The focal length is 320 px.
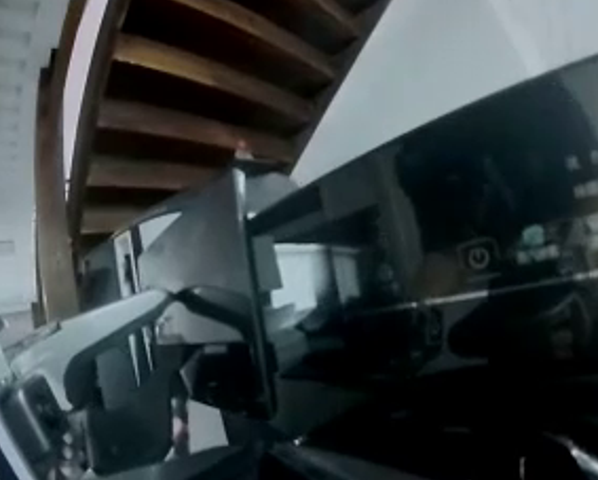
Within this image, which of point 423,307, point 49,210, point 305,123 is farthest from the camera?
point 305,123

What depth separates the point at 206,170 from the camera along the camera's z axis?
1.794 m

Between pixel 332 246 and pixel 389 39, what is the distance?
1.936 metres

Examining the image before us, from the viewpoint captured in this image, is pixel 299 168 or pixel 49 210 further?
pixel 299 168

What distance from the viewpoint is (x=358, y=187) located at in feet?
0.625

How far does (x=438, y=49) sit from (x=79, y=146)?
182.6 centimetres

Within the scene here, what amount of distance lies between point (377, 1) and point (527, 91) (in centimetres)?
203.9

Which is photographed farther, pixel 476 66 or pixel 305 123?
pixel 305 123

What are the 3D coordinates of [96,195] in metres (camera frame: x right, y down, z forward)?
(-1.017, -0.248, 1.444)

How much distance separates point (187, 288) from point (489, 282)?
176 millimetres

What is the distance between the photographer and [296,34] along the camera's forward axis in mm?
1620

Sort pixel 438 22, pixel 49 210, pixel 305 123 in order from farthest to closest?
pixel 305 123, pixel 438 22, pixel 49 210

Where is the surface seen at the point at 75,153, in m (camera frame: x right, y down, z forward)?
(-1.004, -0.422, 1.255)

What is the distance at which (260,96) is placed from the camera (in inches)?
63.73

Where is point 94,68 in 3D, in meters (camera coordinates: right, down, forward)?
(-0.787, -0.702, 1.065)

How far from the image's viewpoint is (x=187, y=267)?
203 mm

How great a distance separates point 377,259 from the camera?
17.9 centimetres

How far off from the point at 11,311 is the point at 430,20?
17.654ft

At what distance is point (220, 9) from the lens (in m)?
1.204

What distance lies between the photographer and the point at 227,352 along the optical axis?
17.3cm

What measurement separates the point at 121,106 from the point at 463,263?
59.16 inches

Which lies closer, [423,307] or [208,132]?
[423,307]

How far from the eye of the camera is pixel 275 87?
1.721 metres
